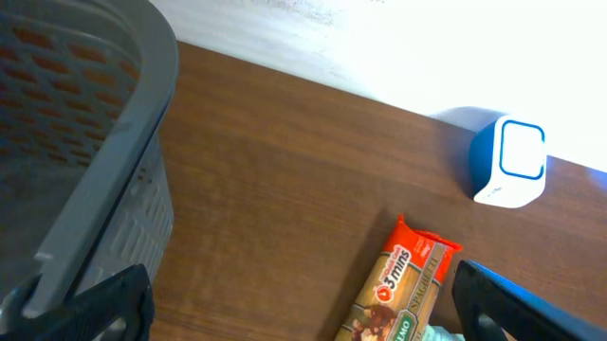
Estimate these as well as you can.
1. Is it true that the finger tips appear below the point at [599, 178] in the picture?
yes
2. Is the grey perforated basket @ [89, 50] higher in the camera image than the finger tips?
yes
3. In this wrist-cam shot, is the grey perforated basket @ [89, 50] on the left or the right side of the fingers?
left
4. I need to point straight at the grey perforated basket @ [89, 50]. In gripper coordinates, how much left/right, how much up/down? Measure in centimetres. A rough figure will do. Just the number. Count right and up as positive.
(-15, 5)
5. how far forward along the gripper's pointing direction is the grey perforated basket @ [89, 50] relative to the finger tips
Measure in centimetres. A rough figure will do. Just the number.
16
